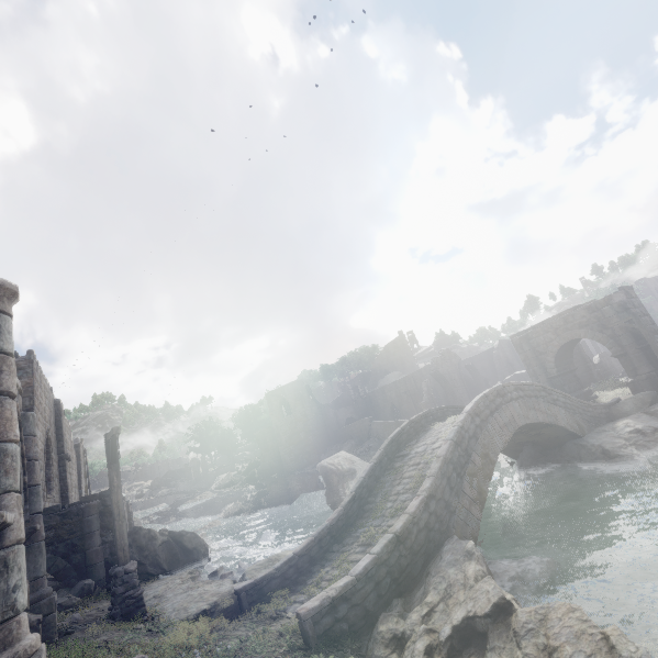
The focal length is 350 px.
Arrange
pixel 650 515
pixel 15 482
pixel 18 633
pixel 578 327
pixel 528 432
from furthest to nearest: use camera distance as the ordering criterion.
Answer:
pixel 578 327, pixel 528 432, pixel 650 515, pixel 15 482, pixel 18 633

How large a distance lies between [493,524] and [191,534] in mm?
13908

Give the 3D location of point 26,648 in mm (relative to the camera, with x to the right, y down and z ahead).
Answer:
(-3370, 3573, 3918)

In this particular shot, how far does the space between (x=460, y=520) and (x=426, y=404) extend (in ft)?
80.9

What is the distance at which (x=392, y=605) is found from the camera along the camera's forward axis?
24.5 feet

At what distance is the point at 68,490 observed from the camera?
64.6 feet

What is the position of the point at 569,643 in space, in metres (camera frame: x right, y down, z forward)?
(3.07, 4.01, 4.53)

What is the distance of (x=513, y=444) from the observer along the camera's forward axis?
16.9m

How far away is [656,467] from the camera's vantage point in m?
13.1

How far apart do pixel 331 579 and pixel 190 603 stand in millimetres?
4130

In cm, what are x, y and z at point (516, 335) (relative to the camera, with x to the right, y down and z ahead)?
(1444, 55, 2713)

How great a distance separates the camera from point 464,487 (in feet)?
33.9

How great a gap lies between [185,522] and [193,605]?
35.7m

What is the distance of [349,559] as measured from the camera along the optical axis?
32.9ft

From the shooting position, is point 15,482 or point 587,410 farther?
point 587,410

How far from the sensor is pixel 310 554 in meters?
10.9

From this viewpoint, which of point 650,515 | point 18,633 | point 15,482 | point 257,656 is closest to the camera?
point 18,633

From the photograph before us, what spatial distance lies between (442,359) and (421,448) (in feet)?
85.7

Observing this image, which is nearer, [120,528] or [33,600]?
[33,600]

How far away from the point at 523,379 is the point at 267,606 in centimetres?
3568

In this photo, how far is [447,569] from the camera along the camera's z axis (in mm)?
7591

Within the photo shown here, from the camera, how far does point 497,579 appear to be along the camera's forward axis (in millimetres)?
8136

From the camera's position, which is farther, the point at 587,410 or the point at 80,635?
the point at 587,410
